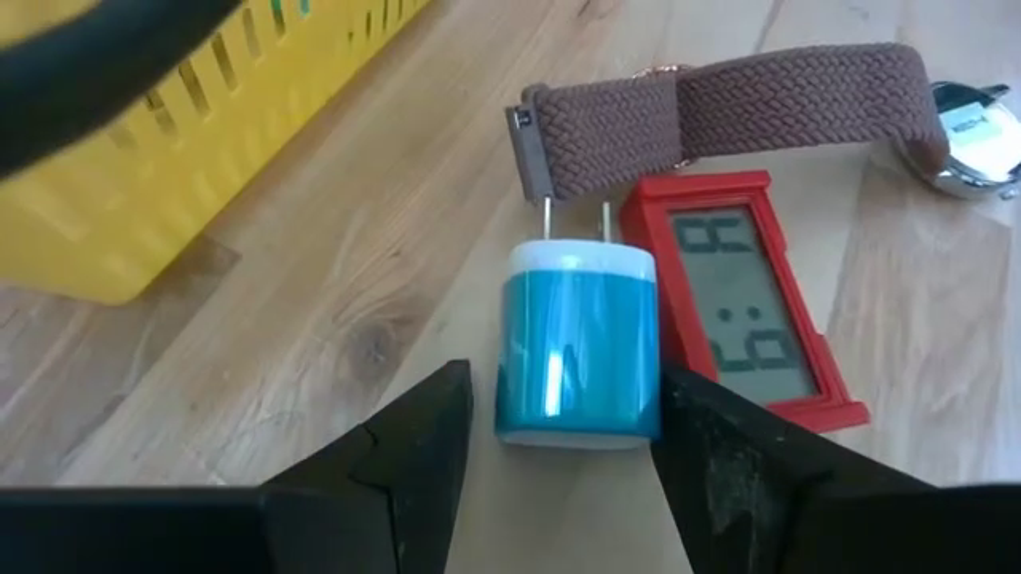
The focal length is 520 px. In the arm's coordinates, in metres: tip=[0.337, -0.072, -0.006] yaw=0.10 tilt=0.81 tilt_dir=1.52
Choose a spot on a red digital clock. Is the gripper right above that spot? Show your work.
Red digital clock: at (742, 303)
Going straight down, the gripper lands at: (561, 382)
Offset right in the picture: about 0.040 m
Offset up in the picture: about 0.018 m
Picture right, in the arm's axes = (cos(yaw), sin(yaw)) = (cos(0.10), sin(0.10)) = (0.995, 0.100)
Picture up, in the arm's axes = (-sin(yaw), cos(yaw)) = (-0.100, 0.995)
Move = offset right * picture right + offset up * picture up = 0.040 * (0.995, 0.100) + 0.018 * (-0.100, 0.995) = (0.038, 0.022) m
New position = tip + move = (0.337, -0.072) + (0.038, 0.022) = (0.375, -0.050) m
Distance to move = sqrt(0.038^2 + 0.022^2) = 0.044 m
Lined up (within 0.02 m)? 0.044 >= 0.02, so no
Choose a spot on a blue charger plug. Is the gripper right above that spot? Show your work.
Blue charger plug: at (578, 345)
Going straight down, the gripper lands at: (561, 382)
Offset right in the picture: about -0.003 m
Offset up in the picture: about -0.001 m
Picture right, in the arm's axes = (cos(yaw), sin(yaw)) = (cos(0.10), sin(0.10)) = (0.995, 0.100)
Picture up, in the arm's axes = (-sin(yaw), cos(yaw)) = (-0.100, 0.995)
Move = offset right * picture right + offset up * picture up = -0.003 * (0.995, 0.100) + (-0.001) * (-0.100, 0.995) = (-0.003, -0.001) m
New position = tip + move = (0.337, -0.072) + (-0.003, -0.001) = (0.334, -0.073) m
Distance to move = sqrt((-0.003)^2 + (-0.001)^2) = 0.003 m
Lined up (within 0.02 m)? 0.003 < 0.02, so yes
